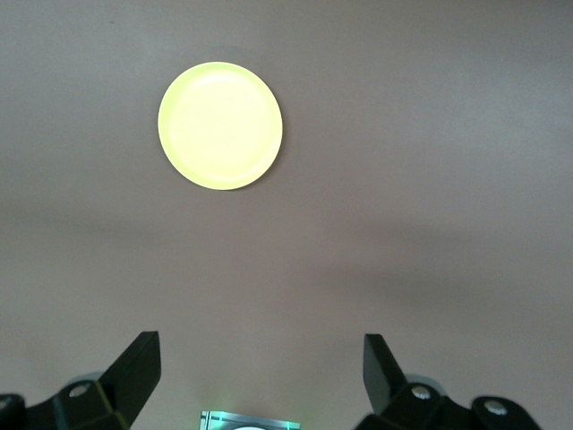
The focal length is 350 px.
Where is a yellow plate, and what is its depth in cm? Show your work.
Location: (219, 123)
Edge pixels: (220, 62), (220, 189)
Apparent span = 189 - 62 = 127 px
Real span ≈ 18.7 cm
Distance from the camera = focal length × real span / apparent span = 350 × 18.7 / 127 = 51.5 cm
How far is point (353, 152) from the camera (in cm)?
54.1
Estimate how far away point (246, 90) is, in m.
0.513
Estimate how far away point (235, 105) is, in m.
0.519
